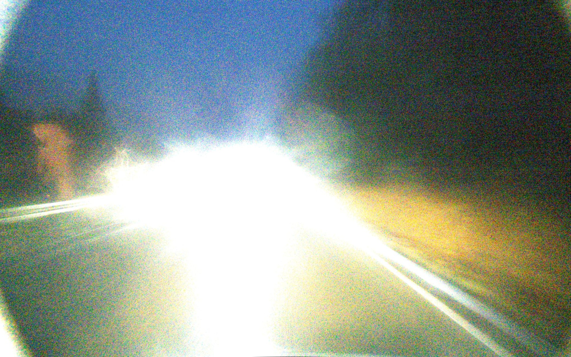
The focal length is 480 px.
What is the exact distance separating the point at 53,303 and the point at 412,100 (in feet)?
68.2

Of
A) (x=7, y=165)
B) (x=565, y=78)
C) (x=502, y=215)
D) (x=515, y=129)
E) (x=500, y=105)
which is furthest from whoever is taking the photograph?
(x=7, y=165)

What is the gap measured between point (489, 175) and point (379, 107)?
14.4 m

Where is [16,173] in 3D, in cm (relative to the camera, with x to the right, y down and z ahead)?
(-1896, -12, 3322)

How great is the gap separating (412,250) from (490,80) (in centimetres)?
811

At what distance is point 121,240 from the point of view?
11.0m

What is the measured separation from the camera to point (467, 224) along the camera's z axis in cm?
1028

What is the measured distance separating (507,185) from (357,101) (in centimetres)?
2534

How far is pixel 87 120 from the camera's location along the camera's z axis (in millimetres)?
53435

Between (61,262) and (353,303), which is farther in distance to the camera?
(61,262)

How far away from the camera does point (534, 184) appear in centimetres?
1075

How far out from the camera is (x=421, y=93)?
2223cm

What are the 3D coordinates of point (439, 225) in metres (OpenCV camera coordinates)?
(3.67, 1.16, 11.82)

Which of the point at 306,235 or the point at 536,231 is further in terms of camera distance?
the point at 306,235

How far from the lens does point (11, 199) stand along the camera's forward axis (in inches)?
1257

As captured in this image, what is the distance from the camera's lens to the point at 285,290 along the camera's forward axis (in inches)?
266

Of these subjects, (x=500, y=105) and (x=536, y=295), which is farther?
(x=500, y=105)

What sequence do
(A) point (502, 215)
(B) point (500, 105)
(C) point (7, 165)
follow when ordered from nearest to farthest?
(A) point (502, 215)
(B) point (500, 105)
(C) point (7, 165)

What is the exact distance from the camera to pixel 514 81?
1441cm

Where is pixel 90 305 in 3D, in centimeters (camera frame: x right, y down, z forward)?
(-242, 150, 581)

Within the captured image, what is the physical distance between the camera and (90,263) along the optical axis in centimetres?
856

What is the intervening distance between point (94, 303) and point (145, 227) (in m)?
8.28

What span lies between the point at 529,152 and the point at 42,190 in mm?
35604
